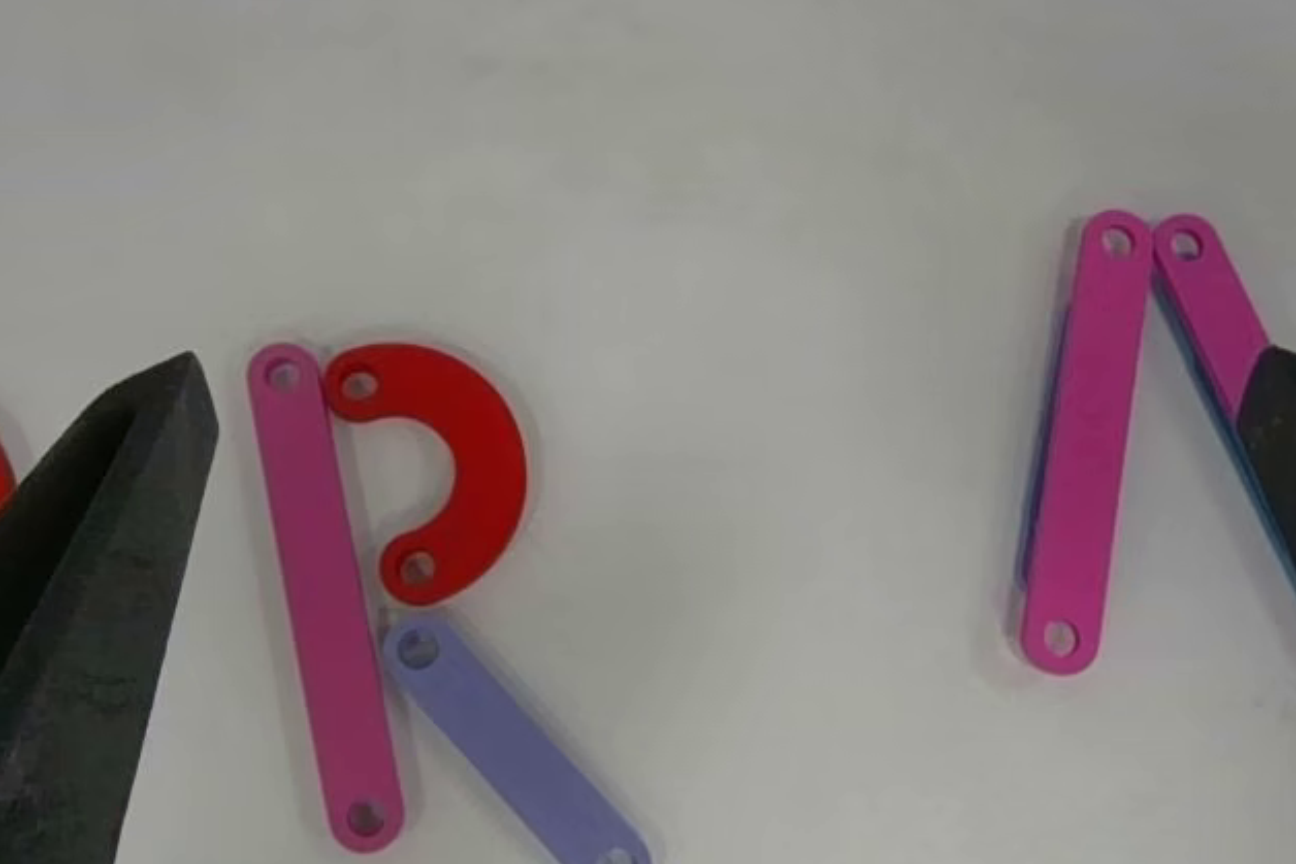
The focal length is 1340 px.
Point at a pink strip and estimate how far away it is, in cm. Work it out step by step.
Location: (312, 535)
Edges: (279, 346), (372, 851)
Apparent size = sqrt((372 - 279)**2 + (851 - 346)**2) = 513 px
Actual size ~ 13.1 cm
Distance = focal length * actual size / apparent size = 1340 * 13.1 / 513 = 34.2 cm
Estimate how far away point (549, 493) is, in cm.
35.0
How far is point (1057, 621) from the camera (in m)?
0.344
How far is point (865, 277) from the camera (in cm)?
37.7
